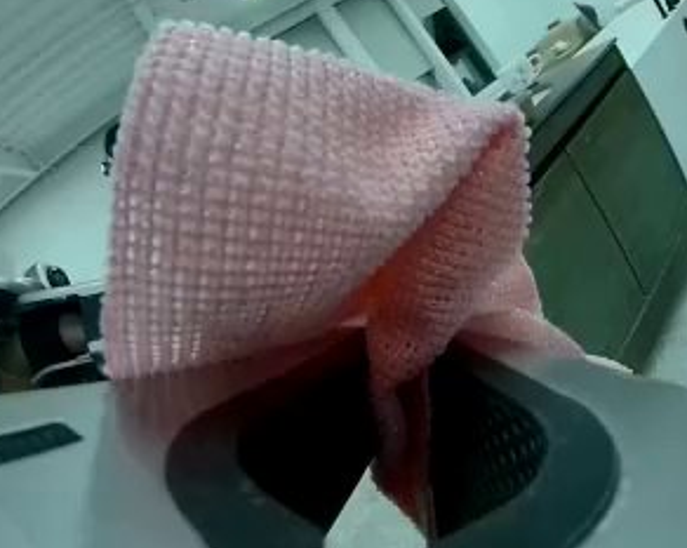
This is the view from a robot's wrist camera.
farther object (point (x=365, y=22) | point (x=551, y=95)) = point (x=365, y=22)
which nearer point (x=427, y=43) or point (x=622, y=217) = point (x=622, y=217)
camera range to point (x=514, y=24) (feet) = 11.7
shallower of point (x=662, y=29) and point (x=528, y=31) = point (x=662, y=29)
